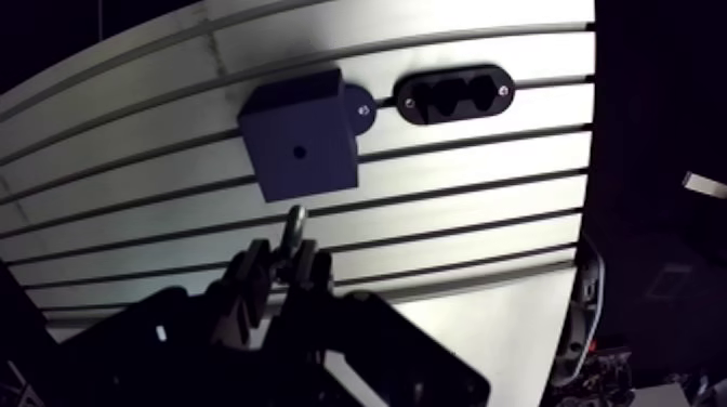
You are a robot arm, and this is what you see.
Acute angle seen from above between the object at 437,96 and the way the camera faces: 79 deg
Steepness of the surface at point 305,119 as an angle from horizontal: 1 deg
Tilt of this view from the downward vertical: 33 deg
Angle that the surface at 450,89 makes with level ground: 76 deg
